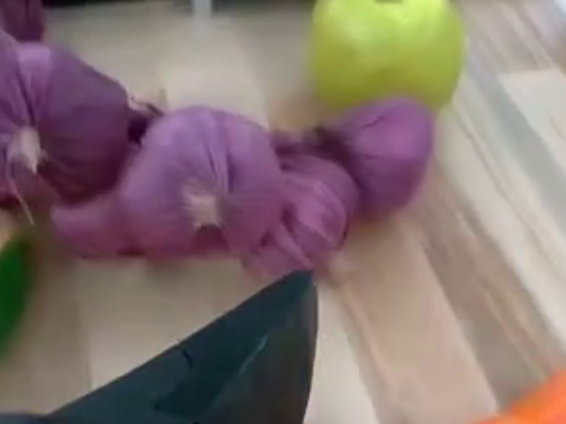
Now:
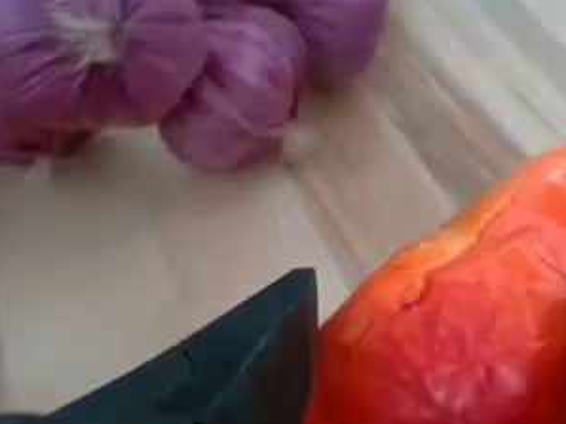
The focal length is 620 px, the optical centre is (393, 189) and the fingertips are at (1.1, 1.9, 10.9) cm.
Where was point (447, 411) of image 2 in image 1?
out of view
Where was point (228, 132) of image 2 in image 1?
[288, 261]
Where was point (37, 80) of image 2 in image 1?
[159, 229]
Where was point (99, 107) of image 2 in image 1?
[199, 246]
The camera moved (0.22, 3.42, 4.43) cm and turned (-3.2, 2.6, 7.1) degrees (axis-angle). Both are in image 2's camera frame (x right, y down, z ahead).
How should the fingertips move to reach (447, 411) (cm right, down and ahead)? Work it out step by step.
In image 1: out of view, so can't triangulate
Depth ≈ 9.5 cm
Right of the camera = (x - centre x) · depth / focal length = (447 - 393) · 9.5 / 620 = 0.8 cm
Down from the camera = (y - centre y) · depth / focal length = (411 - 189) · 9.5 / 620 = 3.4 cm
Offset = (right, down, depth) - fingertips = (0.8, 3.4, 9.5) - (1.1, 1.9, 10.9) = (-0.3, 1.5, -1.4) cm
Is that point where the fingertips would close? yes
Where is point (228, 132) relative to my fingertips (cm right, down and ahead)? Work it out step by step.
In image 1: (288, 261)
Lens distortion: small
Without the rotation = (288, 261) rotated by (3.2, -2.6, -7.1) degrees = (267, 241)
Parallax in y = 241 - 132 = 109 px
Pixels from centre = 241 - 189 = 52 px
Depth = (focal length · move down - pixels from centre · move ahead) / parallax = (620 · 3.42 - 52 · 4.43) / 109 = (2120.4 - 230.36) / 109 = 1890.04 / 109 = 17.3 cm
Right of the camera = (x - centre x) · depth / focal length = (228 - 393) · 17.3 / 620 = -4.6 cm
Down from the camera = (y - centre y) · depth / focal length = (132 - 189) · 17.3 / 620 = -1.6 cm
Offset = (right, down, depth) - fingertips = (-4.6, -1.6, 17.3) - (1.1, 1.9, 10.9) = (-5.7, -3.5, 6.4) cm
Is that point where the fingertips would close? no
